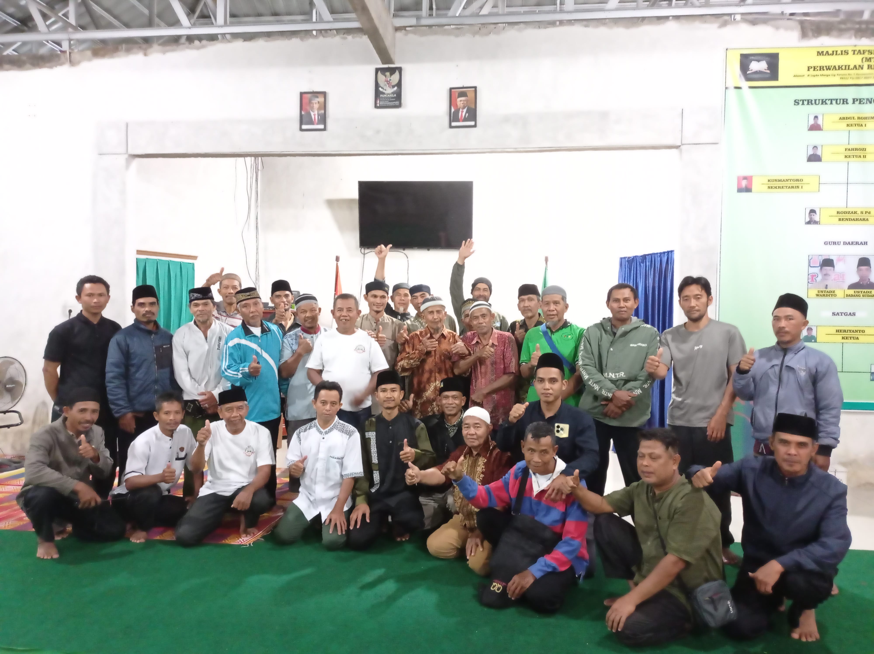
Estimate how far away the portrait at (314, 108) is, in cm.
628.0
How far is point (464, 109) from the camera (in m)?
6.14
